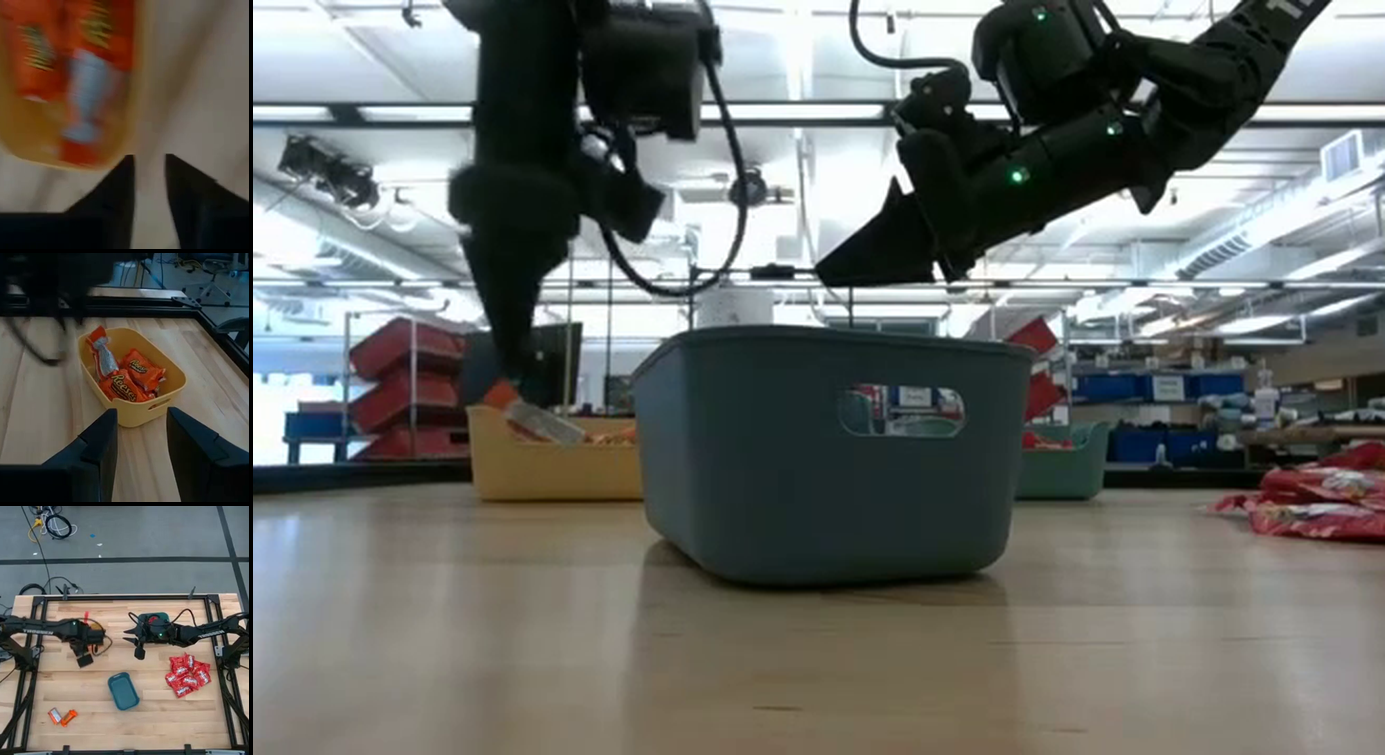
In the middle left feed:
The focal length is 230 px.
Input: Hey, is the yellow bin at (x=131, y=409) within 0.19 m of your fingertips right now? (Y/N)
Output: Y
